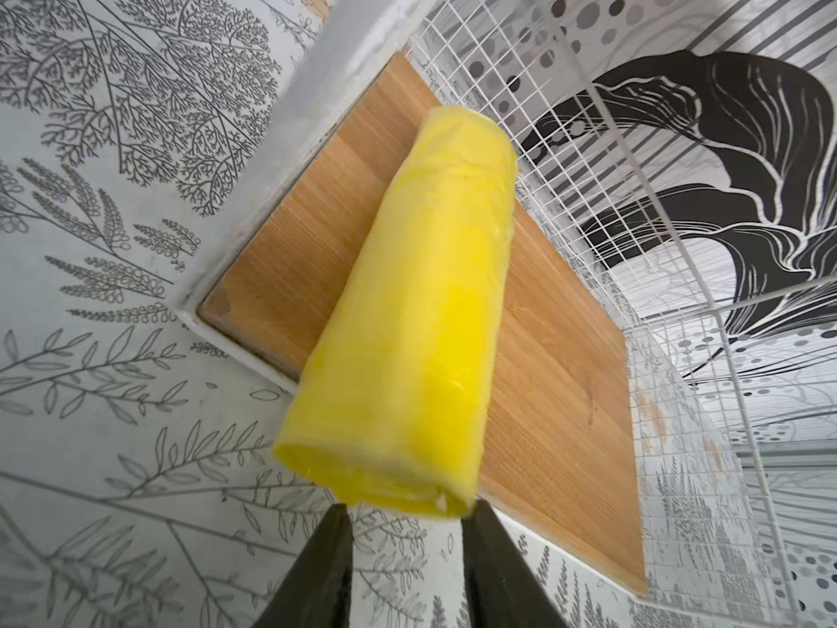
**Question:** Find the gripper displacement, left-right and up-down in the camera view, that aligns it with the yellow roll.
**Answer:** right: 1 millimetre, up: 36 millimetres

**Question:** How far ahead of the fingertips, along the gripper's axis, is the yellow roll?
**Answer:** roughly 6 millimetres

